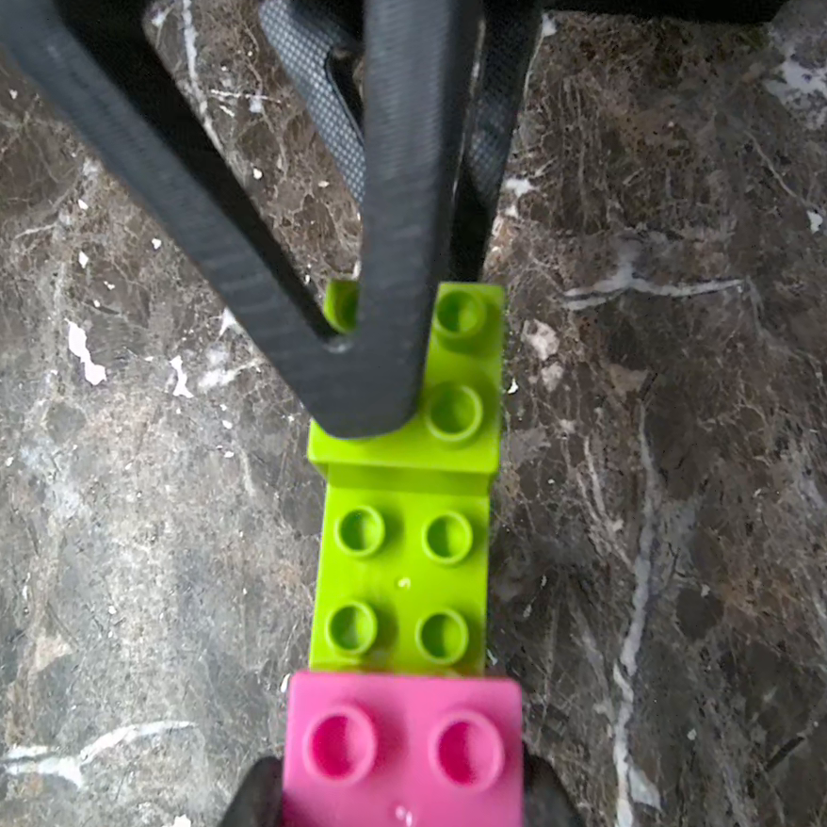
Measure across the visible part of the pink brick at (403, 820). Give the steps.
Actual span ≈ 3.0 cm
Edge pixels: (283, 816), (521, 824)
Span in the image = √((521 - 283)² + (824 - 816)²) = 238 px
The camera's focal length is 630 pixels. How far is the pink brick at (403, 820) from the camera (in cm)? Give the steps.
Distance from the camera = focal length · actual span / span in the image = 630 · 3.0 / 238 = 7.9 cm
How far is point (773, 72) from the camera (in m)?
0.279
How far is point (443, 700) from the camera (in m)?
0.086
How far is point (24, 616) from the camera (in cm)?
24.8
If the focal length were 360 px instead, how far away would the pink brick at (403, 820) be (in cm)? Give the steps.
Distance from the camera = focal length · actual span / span in the image = 360 · 3.0 / 238 = 4.5 cm
